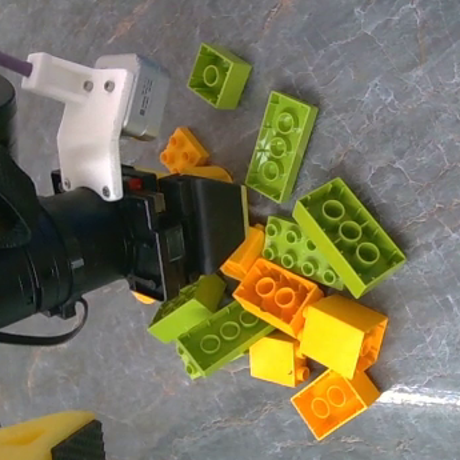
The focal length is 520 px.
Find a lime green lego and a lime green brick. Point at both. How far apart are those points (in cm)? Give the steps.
Lime green lego: at (220, 72), depth ≈ 33.6 cm
Lime green brick: at (231, 330), depth ≈ 35.2 cm
Offset in the image plane ≈ 16.9 cm
Depth offset = 35.2 - 33.6 = 1.6 cm
Distance = √(offset in the image plane² + depth offset²) = √(16.9² + 1.6²) = 17.0 cm
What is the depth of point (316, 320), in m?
0.30
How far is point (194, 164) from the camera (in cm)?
37.7
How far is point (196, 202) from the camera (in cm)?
29.2
